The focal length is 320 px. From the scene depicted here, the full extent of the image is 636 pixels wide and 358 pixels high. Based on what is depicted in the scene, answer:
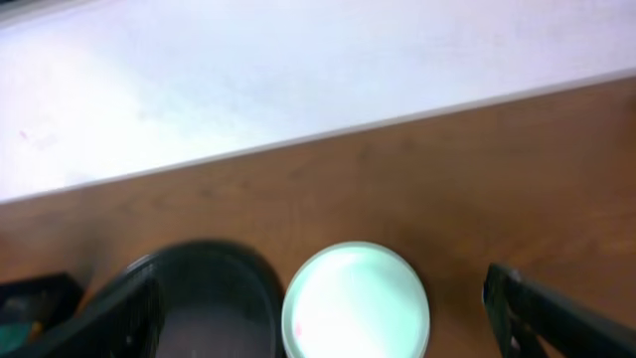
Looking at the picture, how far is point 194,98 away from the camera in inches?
24.43

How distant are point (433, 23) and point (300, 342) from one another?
0.531 metres

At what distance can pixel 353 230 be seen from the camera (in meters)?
0.518

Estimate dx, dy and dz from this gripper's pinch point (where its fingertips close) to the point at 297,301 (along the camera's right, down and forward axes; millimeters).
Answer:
(-24, 137, 350)

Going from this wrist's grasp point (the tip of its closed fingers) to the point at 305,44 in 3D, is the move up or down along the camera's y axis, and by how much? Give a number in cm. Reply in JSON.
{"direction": "up", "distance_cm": 26.4}

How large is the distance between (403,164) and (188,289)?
0.424 m

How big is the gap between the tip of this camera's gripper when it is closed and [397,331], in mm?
348

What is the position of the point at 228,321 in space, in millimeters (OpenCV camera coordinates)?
(-124, 205, 458)

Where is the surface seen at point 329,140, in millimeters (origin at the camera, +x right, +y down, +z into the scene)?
(30, -78, 681)

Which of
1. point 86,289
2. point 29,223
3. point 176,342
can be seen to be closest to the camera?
point 176,342

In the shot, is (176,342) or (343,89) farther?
(343,89)

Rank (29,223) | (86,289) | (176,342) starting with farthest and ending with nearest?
(29,223)
(86,289)
(176,342)

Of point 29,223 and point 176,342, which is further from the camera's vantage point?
point 29,223

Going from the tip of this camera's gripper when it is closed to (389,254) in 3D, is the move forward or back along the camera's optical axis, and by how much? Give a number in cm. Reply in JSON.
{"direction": "forward", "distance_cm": 34.5}

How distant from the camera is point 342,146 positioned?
65.9cm

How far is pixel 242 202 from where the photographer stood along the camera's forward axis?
0.619m

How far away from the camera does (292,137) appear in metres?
0.693

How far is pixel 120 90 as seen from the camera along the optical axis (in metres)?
0.606

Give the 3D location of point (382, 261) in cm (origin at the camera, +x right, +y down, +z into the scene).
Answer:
(9.3, 11.6, 44.7)

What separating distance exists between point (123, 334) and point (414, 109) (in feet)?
2.137

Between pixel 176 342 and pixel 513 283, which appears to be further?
pixel 176 342

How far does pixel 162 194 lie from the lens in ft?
2.273

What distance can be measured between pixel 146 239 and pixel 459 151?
0.606 m

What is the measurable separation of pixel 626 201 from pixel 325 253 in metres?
0.425

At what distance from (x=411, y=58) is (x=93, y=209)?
2.428 ft

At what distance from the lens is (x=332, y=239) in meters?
0.516

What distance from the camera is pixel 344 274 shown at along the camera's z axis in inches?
17.97
